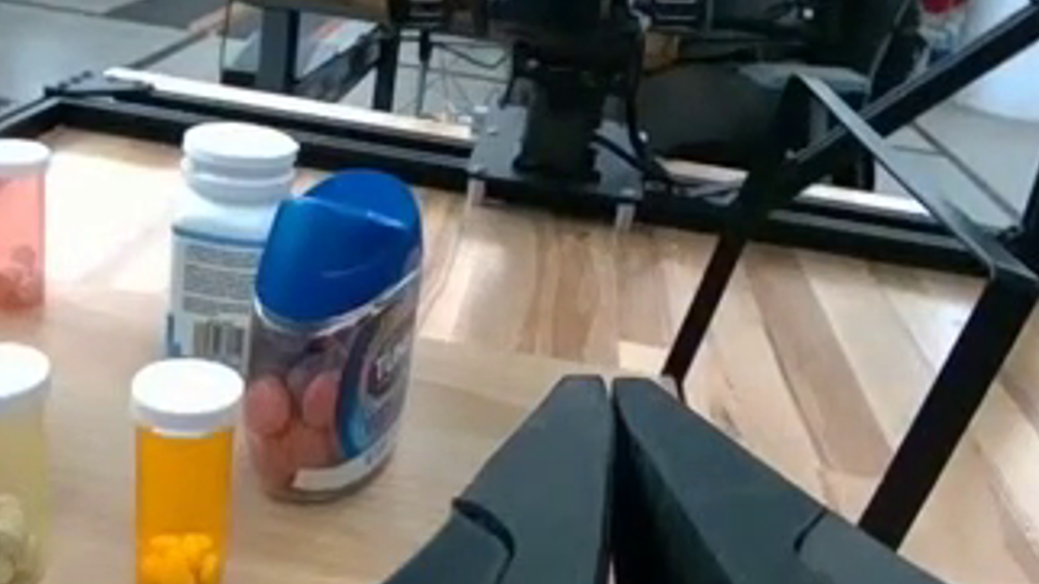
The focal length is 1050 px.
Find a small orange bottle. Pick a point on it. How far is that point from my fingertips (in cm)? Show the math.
Where the fingertips would meet: at (626, 429), depth ≈ 11.0 cm
Small orange bottle: at (188, 388), depth ≈ 25.6 cm
Forward = object depth − fingertip depth = 25.6 − 11.0 = 14.6 cm
Right of the fingertips ≈ -9.4 cm
Down from the fingertips ≈ 1.6 cm
Total distance = √(forward² + right² + down²) = √(14.6² + (-9.4)² + 1.6²) = 17.4 cm
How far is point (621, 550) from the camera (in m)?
0.091
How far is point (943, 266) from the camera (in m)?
0.741
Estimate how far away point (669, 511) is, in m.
0.078
